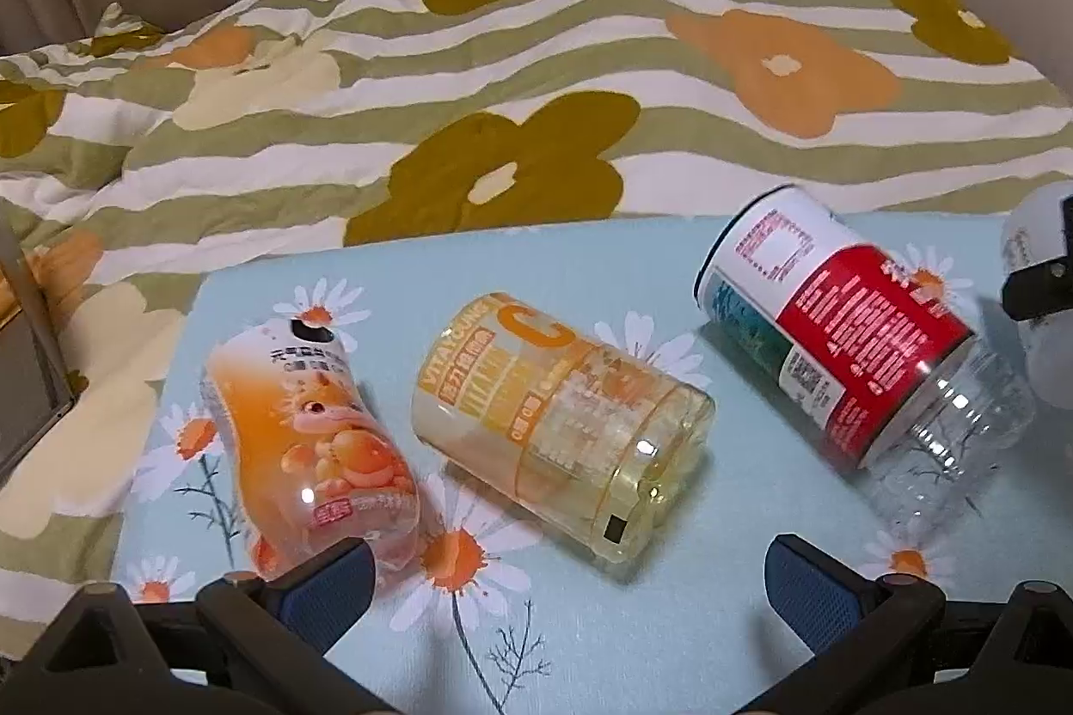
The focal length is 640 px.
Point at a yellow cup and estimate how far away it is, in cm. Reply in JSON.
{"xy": [567, 422], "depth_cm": 17.4}
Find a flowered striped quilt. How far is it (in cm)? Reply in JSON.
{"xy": [498, 61], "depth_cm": 66.7}
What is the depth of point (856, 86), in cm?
59.9
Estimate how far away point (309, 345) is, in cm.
20.3
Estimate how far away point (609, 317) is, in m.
0.262
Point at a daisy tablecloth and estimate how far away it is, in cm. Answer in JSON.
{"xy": [670, 628], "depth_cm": 19.4}
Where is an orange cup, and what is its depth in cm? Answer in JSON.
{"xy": [309, 439], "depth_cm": 17.5}
